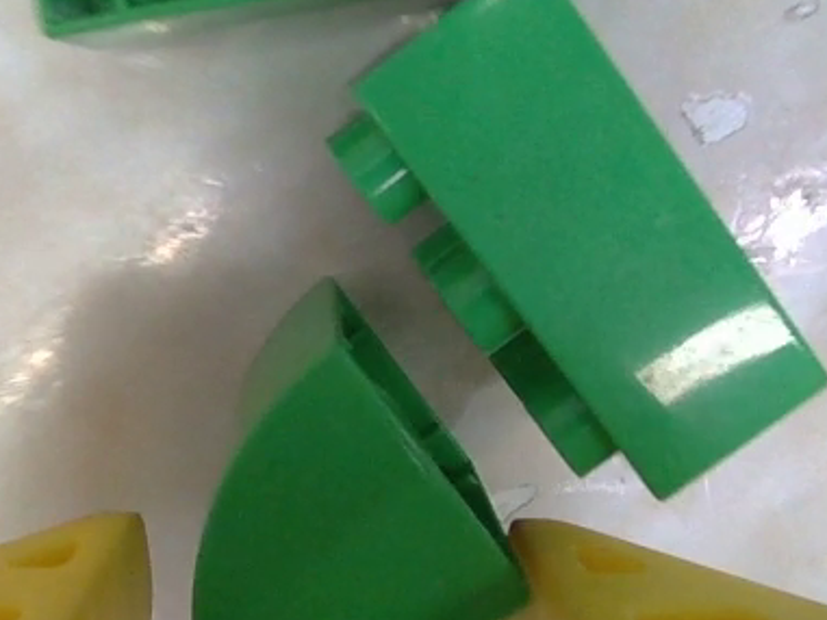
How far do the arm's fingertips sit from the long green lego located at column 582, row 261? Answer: about 4.4 cm
